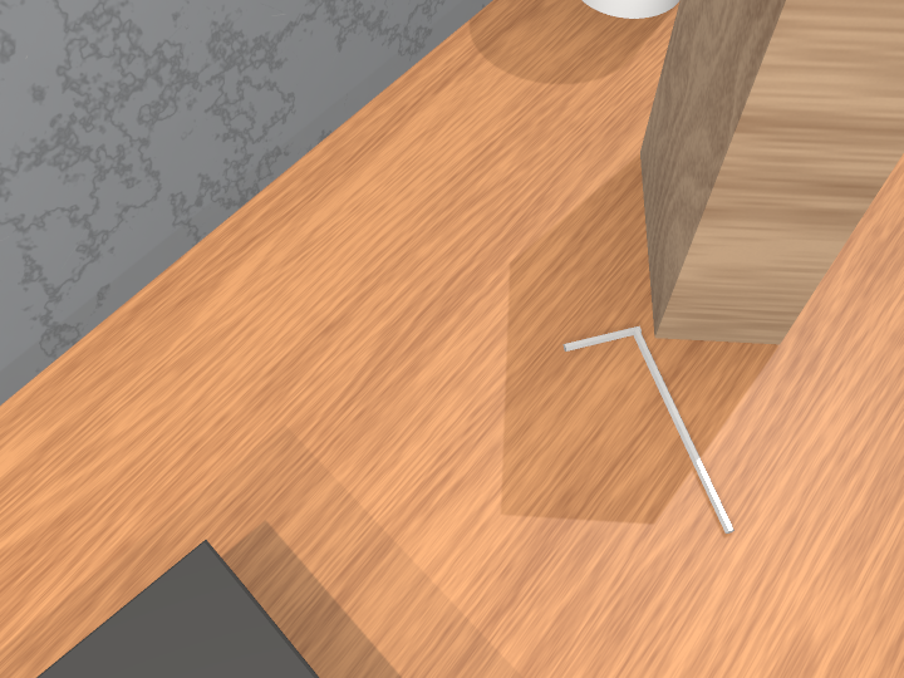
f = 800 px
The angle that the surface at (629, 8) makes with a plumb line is 7 deg.
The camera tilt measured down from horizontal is 58 deg.
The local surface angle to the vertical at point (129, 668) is 90 deg.
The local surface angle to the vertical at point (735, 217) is 0 deg.
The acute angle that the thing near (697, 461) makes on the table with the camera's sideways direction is 75 deg.
